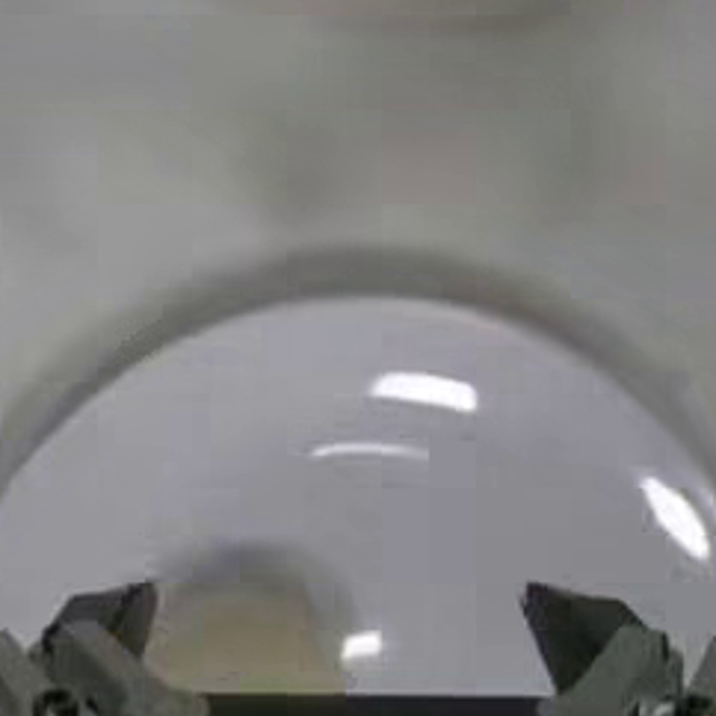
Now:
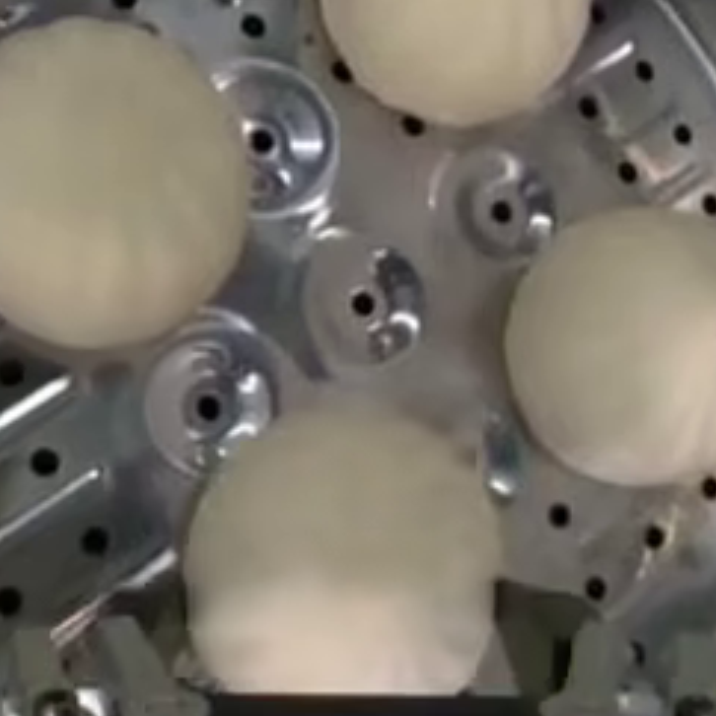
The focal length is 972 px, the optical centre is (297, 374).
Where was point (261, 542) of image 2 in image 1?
out of view
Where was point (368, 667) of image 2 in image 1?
out of view
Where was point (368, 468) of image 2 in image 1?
out of view
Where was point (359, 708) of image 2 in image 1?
on the gripper
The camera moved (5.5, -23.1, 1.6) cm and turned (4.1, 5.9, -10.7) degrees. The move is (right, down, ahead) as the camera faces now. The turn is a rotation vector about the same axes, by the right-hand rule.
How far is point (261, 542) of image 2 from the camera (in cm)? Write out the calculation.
In image 1: out of view, so can't triangulate
Depth ≈ 23.1 cm
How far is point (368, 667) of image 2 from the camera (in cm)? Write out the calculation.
In image 1: out of view, so can't triangulate
Depth ≈ 22.4 cm
